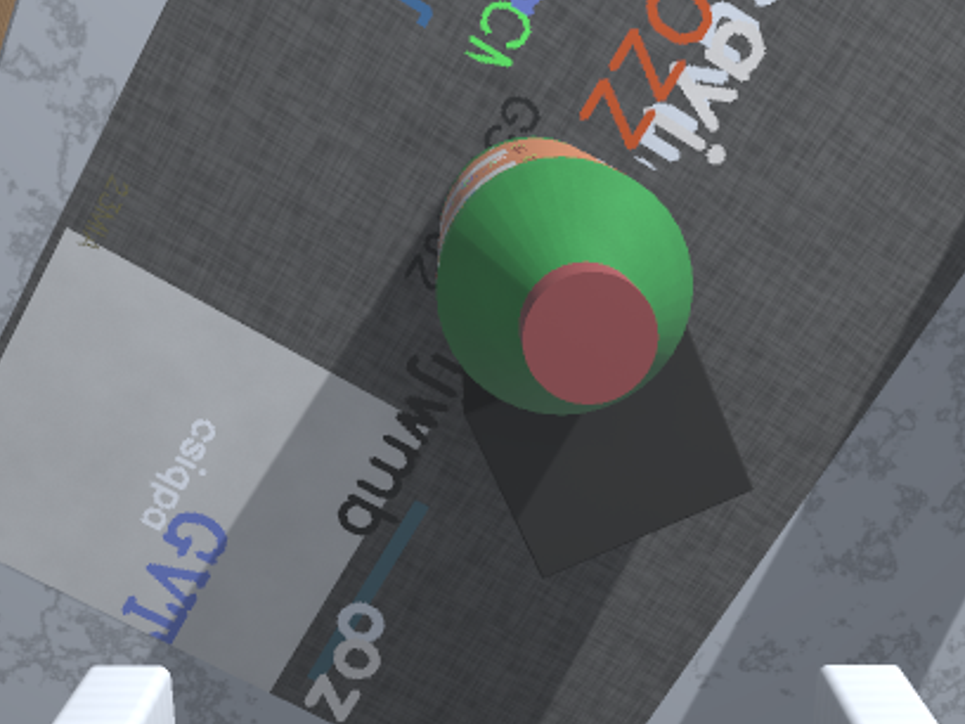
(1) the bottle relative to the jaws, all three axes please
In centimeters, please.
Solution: Right 1.7 cm, up 1.5 cm, forward 13.4 cm.
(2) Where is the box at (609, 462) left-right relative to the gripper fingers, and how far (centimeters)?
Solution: Right 3.8 cm.
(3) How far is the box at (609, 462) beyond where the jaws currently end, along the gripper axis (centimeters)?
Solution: Around 23.9 cm.
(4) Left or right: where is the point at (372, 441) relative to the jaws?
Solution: Left.
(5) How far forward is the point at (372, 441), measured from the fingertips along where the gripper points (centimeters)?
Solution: Around 30.9 cm.
